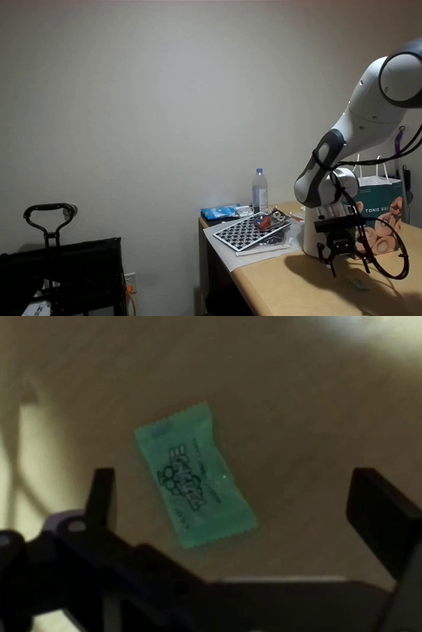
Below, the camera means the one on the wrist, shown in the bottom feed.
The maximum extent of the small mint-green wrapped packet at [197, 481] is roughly 5.9 cm.
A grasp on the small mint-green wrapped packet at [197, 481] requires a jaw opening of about 3.3 cm.
